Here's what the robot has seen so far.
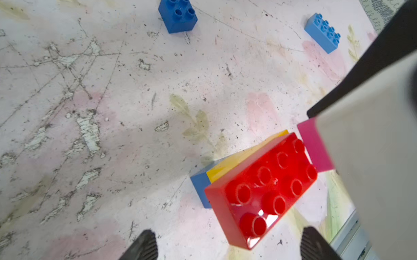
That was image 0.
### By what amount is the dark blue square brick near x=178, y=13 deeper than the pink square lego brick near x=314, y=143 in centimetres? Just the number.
11.0

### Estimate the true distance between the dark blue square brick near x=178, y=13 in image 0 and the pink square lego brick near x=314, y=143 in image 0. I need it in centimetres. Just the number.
19.5

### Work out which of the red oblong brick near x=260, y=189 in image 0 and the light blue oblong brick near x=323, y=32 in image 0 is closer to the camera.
red oblong brick

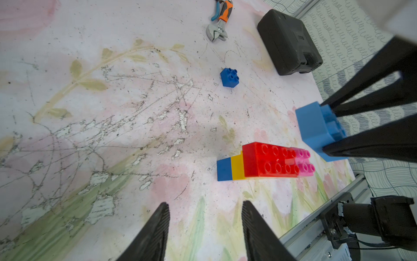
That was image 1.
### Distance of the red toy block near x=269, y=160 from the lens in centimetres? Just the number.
15.1

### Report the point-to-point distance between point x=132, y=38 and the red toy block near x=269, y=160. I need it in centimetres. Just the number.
26.9

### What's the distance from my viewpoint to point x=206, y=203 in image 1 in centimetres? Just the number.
22.5

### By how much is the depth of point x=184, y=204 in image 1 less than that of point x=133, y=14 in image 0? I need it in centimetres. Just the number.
3.7

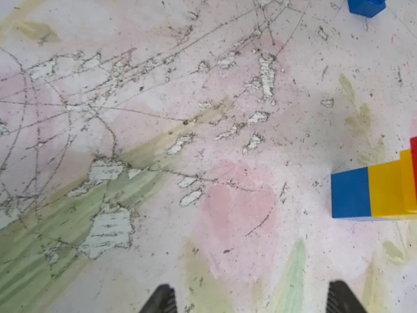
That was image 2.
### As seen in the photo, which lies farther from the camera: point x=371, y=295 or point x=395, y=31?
point x=395, y=31

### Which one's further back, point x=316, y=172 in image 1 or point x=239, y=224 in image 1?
point x=316, y=172 in image 1

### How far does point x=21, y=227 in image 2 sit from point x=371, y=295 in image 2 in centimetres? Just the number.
23.3

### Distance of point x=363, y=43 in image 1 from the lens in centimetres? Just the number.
56.8

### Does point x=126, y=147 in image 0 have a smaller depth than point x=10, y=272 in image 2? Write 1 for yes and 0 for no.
0

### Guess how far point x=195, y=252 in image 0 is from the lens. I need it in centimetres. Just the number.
21.3

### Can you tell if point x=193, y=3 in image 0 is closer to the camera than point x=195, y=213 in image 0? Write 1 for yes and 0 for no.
0

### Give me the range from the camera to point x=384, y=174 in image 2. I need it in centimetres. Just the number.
19.6

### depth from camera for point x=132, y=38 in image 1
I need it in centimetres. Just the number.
23.9

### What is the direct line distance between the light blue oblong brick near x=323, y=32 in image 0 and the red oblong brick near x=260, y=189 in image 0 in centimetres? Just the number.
35.3

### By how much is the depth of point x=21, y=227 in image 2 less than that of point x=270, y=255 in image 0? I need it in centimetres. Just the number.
6.8

